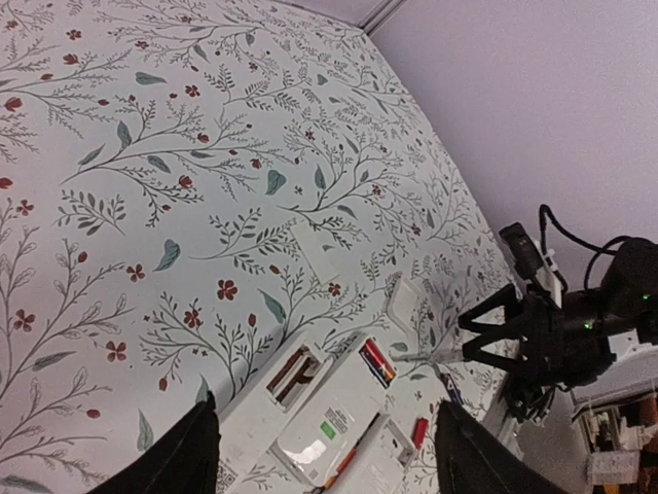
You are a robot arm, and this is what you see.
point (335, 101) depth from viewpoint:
18.1 in
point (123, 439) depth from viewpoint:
6.4 in
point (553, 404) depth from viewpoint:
21.1 in
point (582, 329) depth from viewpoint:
10.8 in
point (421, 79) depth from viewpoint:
27.6 in
